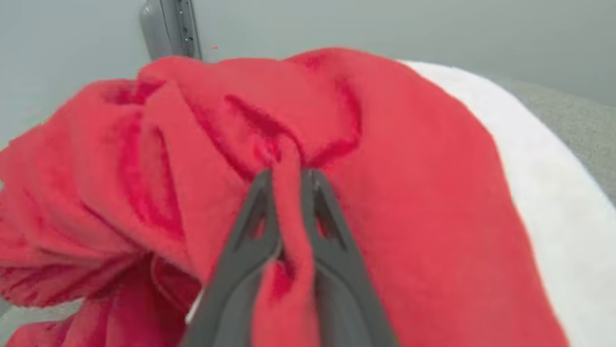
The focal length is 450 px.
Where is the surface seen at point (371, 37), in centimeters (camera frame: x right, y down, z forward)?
(9.5, -20.4, 67.0)

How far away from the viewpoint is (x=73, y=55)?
605 mm

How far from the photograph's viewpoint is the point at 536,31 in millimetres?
554

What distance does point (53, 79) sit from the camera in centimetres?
59.2

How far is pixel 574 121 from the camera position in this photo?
11.15 inches

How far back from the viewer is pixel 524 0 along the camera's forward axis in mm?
539

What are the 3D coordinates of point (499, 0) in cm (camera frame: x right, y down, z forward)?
(23.4, -21.1, 55.2)

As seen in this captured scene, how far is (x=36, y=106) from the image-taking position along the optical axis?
583 millimetres

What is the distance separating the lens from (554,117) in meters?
0.289

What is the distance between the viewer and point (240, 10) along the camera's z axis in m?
0.763

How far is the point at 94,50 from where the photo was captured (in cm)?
63.1

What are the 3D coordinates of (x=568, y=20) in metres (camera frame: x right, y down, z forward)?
(0.303, -0.178, 0.529)
